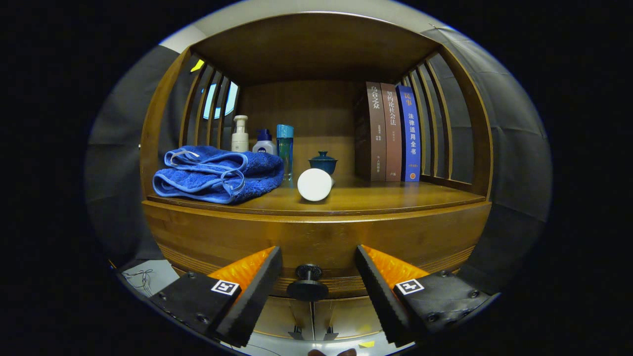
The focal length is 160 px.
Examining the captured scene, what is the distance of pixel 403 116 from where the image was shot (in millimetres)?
298

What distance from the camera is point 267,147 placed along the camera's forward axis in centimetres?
36.4

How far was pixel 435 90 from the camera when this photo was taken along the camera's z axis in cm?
22.1

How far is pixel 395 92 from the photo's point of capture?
29.1cm

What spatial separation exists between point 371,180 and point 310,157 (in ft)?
0.715

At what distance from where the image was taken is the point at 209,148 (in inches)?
9.81

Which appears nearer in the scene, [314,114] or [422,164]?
[422,164]

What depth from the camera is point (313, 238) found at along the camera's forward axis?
0.441 feet

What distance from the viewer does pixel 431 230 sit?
0.137 m

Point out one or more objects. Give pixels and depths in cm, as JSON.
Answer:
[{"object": "drawer", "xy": [317, 238], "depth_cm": 13.4}, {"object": "worktop", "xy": [385, 198], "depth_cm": 18.6}]

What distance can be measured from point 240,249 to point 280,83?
0.550 m

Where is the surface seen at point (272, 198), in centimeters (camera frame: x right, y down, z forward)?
(-5.9, 2.0, 19.1)

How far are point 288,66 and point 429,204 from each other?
501 mm

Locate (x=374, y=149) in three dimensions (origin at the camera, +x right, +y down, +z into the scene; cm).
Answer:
(11.2, -8.5, 32.1)

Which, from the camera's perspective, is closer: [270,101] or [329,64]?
[329,64]

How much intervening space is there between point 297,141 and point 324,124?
0.326 ft

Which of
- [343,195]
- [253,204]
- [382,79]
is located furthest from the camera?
[382,79]

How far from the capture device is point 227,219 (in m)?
0.130
